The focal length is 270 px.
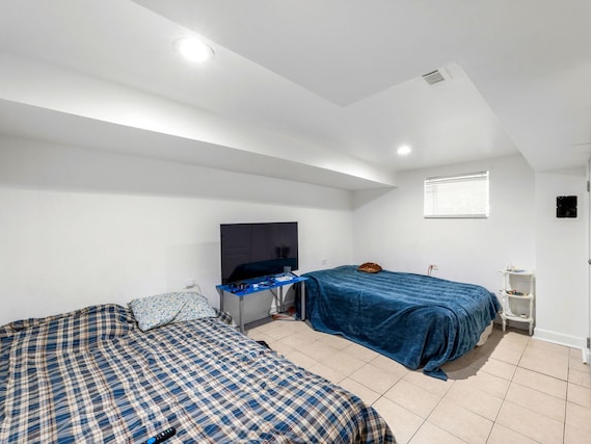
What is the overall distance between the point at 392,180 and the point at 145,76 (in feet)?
12.8

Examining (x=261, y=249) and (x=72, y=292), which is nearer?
(x=72, y=292)

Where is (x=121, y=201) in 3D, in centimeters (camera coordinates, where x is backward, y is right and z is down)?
(-254, -172, -20)

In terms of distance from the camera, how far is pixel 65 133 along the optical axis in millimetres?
1932

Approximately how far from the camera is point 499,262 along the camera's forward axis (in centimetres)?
384

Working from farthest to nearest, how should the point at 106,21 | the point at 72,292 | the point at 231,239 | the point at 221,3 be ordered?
1. the point at 231,239
2. the point at 72,292
3. the point at 106,21
4. the point at 221,3

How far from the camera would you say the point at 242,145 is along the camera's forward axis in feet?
8.05

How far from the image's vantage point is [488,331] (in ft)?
11.2

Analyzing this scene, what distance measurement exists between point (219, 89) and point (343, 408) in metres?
2.08

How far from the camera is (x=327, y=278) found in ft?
13.1

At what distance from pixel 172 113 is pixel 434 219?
400cm

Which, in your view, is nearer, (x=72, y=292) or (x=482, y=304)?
(x=72, y=292)

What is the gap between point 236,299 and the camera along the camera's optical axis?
3527mm

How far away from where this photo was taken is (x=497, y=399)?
7.52ft

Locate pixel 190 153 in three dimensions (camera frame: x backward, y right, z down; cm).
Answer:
(-254, -102, -66)

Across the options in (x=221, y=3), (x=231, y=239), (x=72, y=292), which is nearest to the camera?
(x=221, y=3)

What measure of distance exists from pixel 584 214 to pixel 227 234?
3957 millimetres

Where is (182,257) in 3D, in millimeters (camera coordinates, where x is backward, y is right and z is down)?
(-2982, -1298, 402)

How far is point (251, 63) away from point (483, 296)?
3628 millimetres

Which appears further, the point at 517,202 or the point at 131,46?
the point at 517,202

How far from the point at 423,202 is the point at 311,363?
10.2ft

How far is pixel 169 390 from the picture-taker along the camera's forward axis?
4.85 feet

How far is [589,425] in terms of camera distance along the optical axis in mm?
2013
